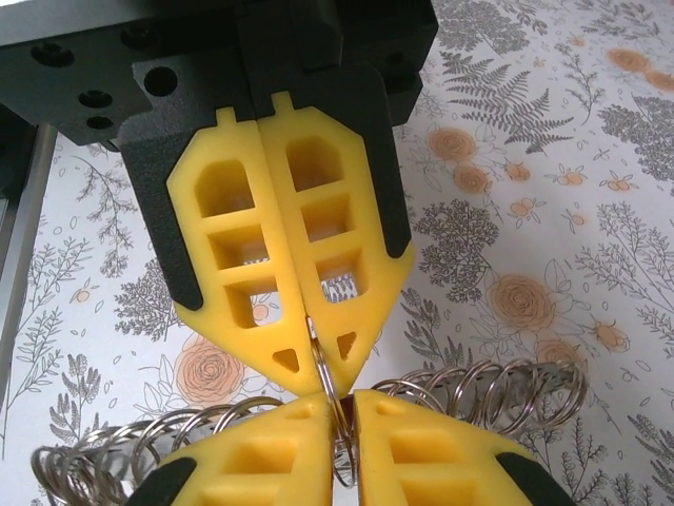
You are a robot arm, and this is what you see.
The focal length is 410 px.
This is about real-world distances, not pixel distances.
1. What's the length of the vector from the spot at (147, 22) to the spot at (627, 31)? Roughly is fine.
Around 550 mm, point to point.
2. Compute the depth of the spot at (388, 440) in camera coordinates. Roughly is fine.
68 mm from the camera.
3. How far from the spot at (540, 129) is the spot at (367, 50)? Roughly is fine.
It's about 304 mm.
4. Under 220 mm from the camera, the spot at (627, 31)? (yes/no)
no
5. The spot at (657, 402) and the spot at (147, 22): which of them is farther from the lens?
It would be the spot at (657, 402).
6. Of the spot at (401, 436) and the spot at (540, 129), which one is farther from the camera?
The spot at (540, 129) sits farther back.
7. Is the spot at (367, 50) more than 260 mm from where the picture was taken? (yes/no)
no
